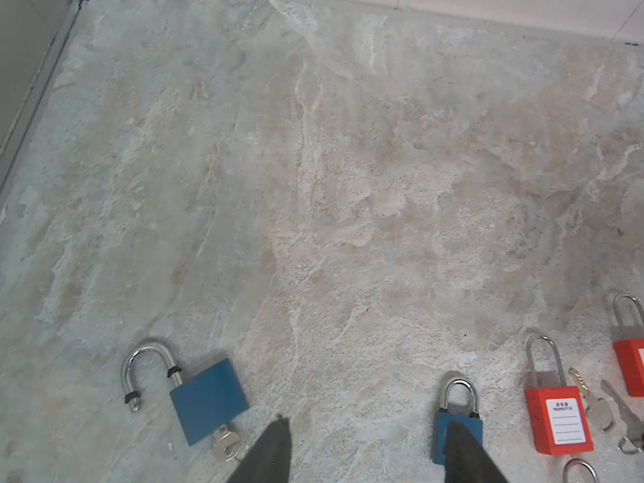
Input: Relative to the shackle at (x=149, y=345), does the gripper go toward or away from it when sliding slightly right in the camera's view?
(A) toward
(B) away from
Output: B
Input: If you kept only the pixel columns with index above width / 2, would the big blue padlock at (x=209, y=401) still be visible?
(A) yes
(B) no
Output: B
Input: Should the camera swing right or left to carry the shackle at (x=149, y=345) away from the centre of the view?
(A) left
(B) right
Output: B
